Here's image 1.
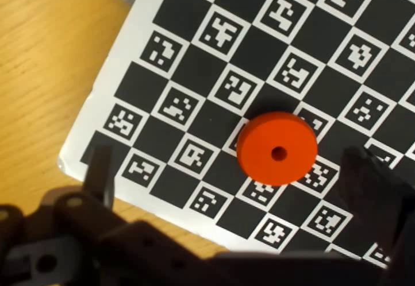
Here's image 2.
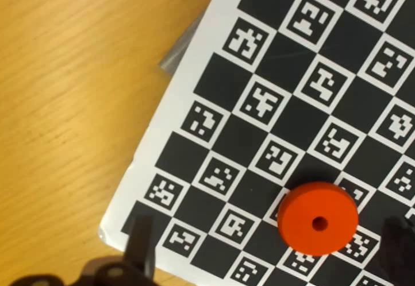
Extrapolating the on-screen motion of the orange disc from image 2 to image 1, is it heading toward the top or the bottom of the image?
the top
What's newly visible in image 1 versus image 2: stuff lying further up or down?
down
